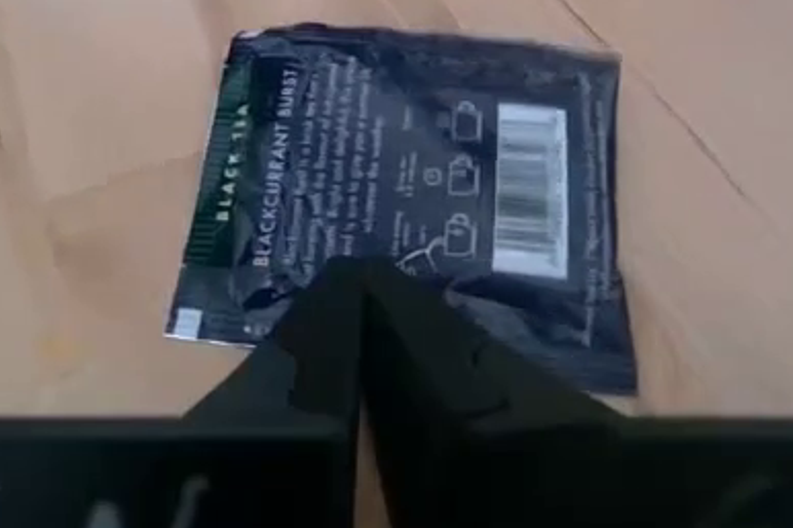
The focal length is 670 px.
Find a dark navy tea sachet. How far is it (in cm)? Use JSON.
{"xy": [407, 190], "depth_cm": 11.8}
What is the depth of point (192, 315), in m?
0.110
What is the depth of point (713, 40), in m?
0.142
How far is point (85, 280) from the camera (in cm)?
11.4
